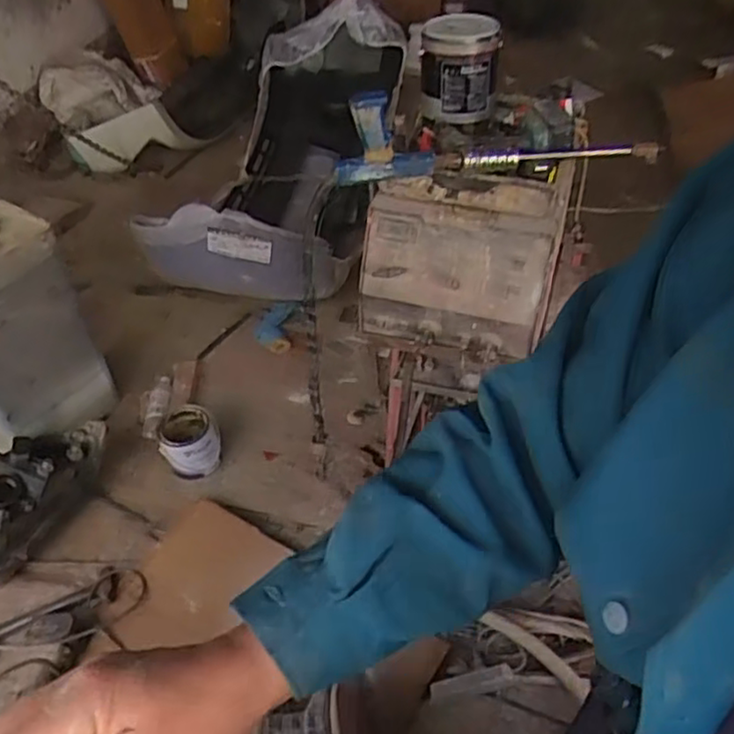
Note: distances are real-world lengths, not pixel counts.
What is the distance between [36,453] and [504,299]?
1.265m

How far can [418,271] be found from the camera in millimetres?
1318

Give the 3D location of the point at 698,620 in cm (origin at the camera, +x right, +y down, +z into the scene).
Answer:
(12.1, 9.3, 25.5)

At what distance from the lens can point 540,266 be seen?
1.250 meters

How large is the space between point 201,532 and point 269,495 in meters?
0.234

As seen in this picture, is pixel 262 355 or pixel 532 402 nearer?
pixel 532 402

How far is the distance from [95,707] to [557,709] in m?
1.320

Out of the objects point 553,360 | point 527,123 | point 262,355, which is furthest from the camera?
point 262,355

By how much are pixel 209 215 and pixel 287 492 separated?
766mm

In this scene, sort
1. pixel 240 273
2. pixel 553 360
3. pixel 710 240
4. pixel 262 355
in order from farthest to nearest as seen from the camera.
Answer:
pixel 262 355 > pixel 240 273 > pixel 553 360 > pixel 710 240

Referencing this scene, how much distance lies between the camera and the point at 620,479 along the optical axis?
323 millimetres

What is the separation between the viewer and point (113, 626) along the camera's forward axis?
1594mm

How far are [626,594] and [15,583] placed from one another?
5.731 ft

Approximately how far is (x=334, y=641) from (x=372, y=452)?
60.63 inches

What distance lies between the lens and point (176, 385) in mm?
2137

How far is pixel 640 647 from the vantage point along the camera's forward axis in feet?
1.054

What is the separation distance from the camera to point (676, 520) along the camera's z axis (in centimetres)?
30.5

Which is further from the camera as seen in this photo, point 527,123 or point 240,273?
point 240,273

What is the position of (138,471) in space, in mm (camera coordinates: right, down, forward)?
(-640, 292, 1950)

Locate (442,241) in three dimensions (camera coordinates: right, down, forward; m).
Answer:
(0.139, -0.232, 1.288)

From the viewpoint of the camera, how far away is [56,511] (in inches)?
70.44

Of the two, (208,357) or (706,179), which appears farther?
(208,357)

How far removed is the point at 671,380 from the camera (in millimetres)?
300
